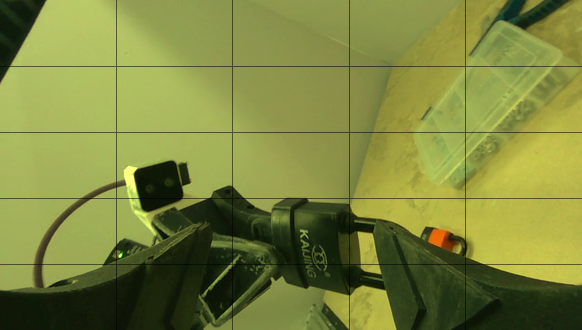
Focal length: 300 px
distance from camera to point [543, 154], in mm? About 314 mm.
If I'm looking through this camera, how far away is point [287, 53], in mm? About 855 mm.
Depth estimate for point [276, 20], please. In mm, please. About 863 mm.
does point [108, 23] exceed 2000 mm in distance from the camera No.
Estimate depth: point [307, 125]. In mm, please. About 837 mm.
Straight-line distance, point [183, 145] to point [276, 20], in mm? About 449 mm.
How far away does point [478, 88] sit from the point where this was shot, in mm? About 391 mm.
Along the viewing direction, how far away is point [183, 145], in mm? About 766 mm.
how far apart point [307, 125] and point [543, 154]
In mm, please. About 582 mm.
